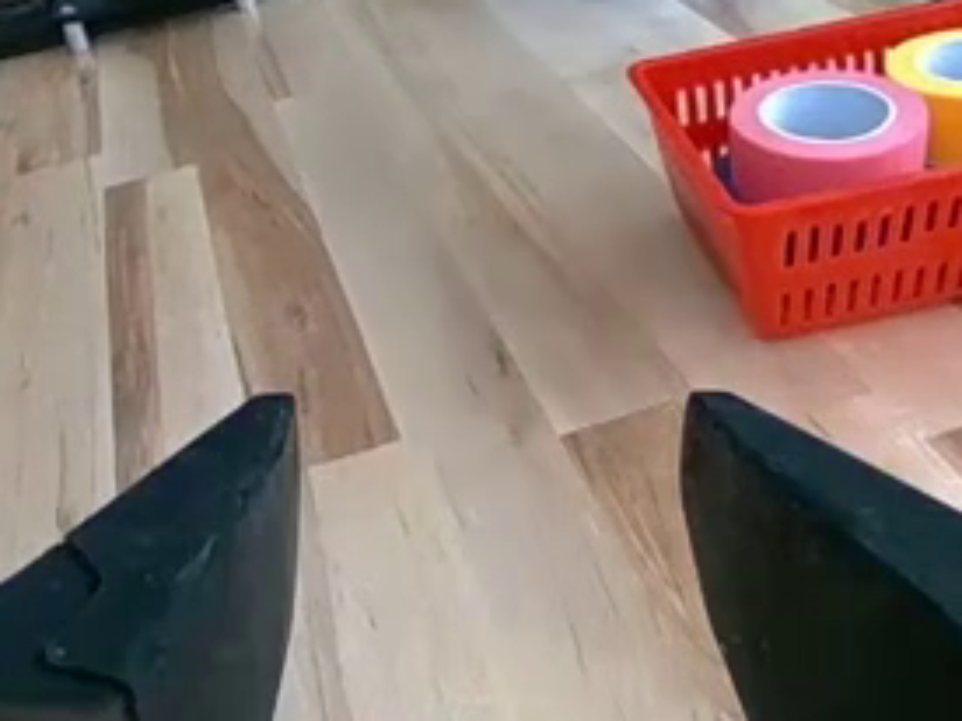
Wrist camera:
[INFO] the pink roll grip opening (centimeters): 5.8
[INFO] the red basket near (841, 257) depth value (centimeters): 33.8
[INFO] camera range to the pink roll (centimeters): 36.4
